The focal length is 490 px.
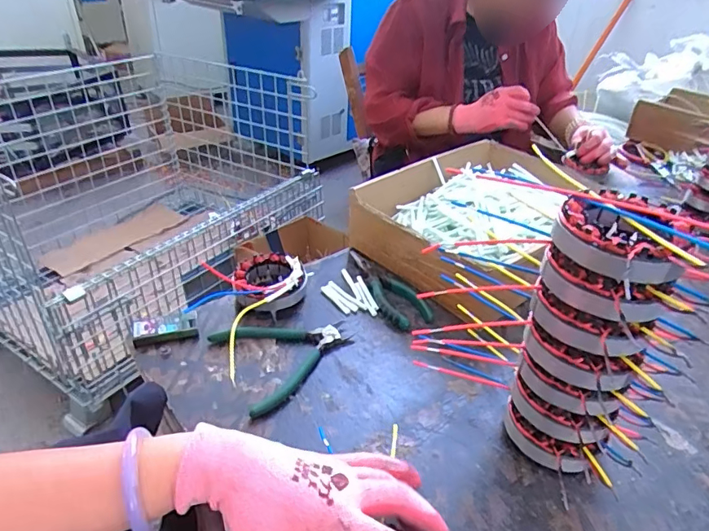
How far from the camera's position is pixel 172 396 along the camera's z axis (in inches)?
18.72

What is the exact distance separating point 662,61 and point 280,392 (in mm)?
1481

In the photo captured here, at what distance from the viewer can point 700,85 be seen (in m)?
1.245

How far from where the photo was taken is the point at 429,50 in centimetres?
102.0

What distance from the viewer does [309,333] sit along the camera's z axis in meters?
0.546

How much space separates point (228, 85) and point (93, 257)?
2.175 ft

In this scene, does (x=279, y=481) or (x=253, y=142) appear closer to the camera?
(x=279, y=481)

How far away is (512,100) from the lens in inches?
35.96

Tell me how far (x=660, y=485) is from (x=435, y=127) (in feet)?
2.594

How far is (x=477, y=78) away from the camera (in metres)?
1.085

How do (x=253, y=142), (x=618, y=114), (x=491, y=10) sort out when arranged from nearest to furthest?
(x=491, y=10), (x=618, y=114), (x=253, y=142)

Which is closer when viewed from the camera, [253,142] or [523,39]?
[523,39]

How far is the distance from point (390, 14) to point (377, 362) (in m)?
0.789

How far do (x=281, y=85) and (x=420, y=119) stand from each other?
1.498 feet

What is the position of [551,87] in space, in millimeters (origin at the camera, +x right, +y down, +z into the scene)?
(466, -421, 1169)

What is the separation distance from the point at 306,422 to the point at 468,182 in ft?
1.471

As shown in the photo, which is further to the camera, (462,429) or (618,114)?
(618,114)

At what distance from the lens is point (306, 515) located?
30.8 centimetres

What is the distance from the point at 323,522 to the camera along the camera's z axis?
309mm

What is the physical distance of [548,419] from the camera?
405 mm

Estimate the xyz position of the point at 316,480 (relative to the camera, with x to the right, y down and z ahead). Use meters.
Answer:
(-0.025, 0.141, 0.323)

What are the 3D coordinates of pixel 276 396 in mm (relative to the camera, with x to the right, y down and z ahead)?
(-75, 127, 478)

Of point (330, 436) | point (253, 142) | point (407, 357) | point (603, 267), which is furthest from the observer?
point (253, 142)
